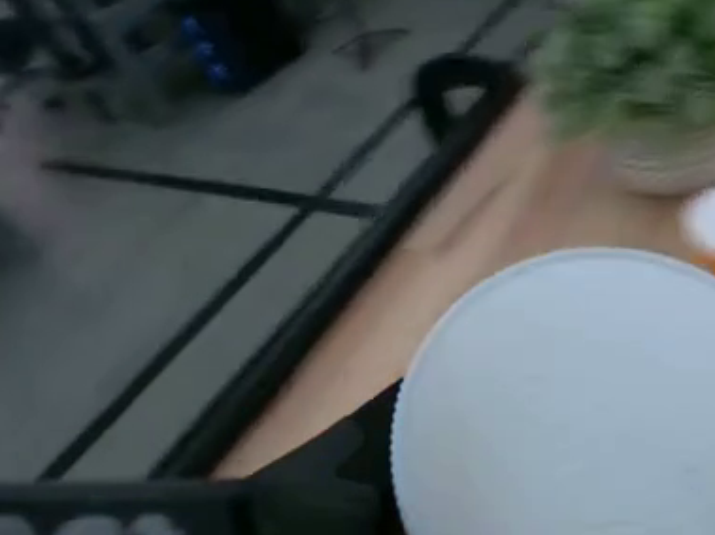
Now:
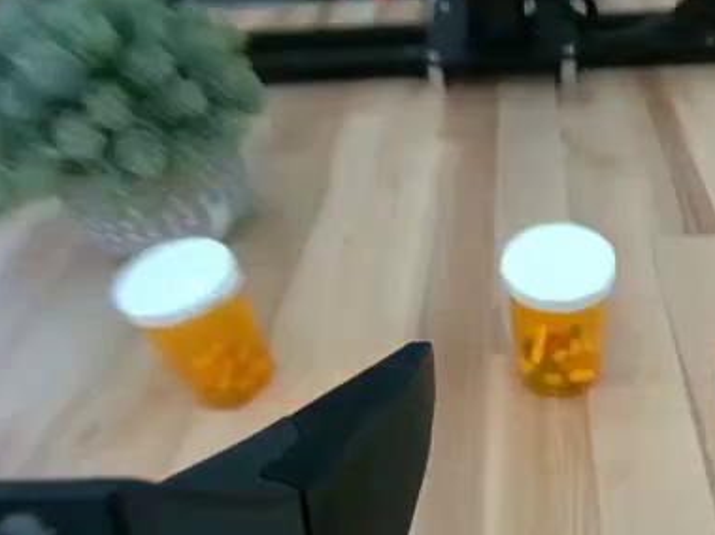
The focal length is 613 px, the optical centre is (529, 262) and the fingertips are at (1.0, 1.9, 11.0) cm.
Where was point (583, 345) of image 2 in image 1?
out of view
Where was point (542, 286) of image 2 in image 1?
out of view
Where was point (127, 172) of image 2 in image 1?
[686, 118]
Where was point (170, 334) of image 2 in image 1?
out of view
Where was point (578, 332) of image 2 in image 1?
out of view
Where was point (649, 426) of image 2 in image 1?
out of view
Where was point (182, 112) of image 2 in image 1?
out of view
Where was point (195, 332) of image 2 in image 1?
out of view
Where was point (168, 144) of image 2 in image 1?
out of view
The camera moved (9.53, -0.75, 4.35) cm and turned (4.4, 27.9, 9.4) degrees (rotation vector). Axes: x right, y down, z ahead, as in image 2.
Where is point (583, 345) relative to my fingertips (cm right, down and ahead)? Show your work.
In image 1: out of view, so can't triangulate
Depth ≈ 25.1 cm
Right of the camera = (x − centre x) × depth ÷ focal length = (583 − 529) × 25.1 ÷ 613 = 2.2 cm
Down from the camera = (y − centre y) × depth ÷ focal length = (345 − 262) × 25.1 ÷ 613 = 3.4 cm
Offset = (right, down, depth) − fingertips = (2.2, 3.4, 25.1) − (1.0, 1.9, 11.0) = (1.2, 1.5, 14.1) cm
If I closed now, would that point be between the fingertips? no
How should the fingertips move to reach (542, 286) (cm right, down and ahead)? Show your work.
In image 1: out of view, so can't triangulate
Depth ≈ 23.3 cm
Right of the camera = (x − centre x) × depth ÷ focal length = (542 − 529) × 23.3 ÷ 613 = 0.5 cm
Down from the camera = (y − centre y) × depth ÷ focal length = (286 − 262) × 23.3 ÷ 613 = 0.9 cm
Offset = (right, down, depth) − fingertips = (0.5, 0.9, 23.3) − (1.0, 1.9, 11.0) = (-0.5, -1.0, 12.3) cm
If I closed now, would that point be between the fingertips? no
